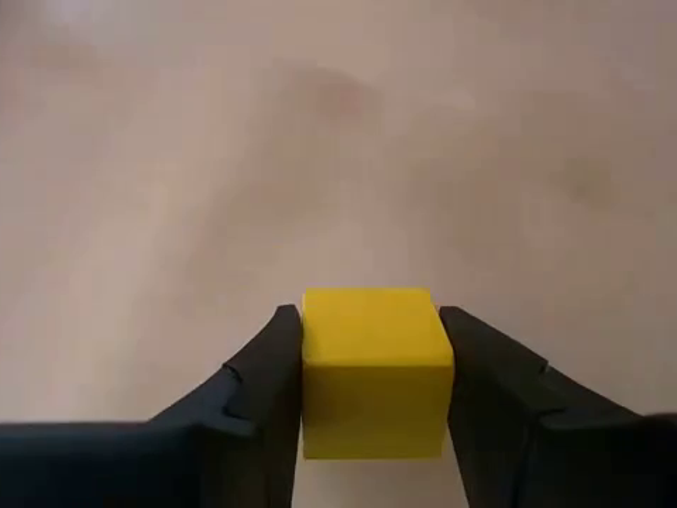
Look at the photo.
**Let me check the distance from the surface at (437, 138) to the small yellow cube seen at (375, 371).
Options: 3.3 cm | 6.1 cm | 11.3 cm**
11.3 cm

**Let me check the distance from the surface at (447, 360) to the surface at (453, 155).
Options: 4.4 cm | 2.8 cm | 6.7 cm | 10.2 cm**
10.2 cm

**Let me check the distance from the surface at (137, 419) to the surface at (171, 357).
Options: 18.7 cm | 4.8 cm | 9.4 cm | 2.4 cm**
2.4 cm

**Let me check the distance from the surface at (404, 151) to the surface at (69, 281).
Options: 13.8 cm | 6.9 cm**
13.8 cm

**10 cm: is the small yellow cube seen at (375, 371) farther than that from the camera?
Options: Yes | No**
No

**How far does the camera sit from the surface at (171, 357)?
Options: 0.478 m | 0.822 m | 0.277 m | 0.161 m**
0.161 m

